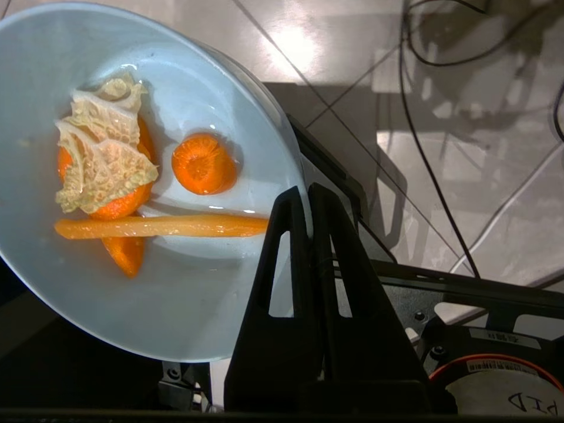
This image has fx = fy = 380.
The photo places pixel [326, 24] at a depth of 0.657 meters.
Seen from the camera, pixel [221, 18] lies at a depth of 0.695 meters.
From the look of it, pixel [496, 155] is 0.685 meters from the camera.
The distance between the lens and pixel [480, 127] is 0.671 meters.
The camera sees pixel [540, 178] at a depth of 0.685 meters.
